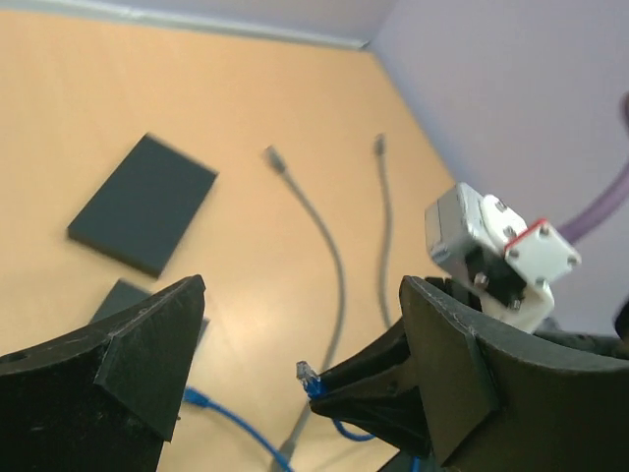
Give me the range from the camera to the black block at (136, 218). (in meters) Approx. 0.39 meters.
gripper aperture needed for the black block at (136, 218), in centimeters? Approx. 9 centimeters.
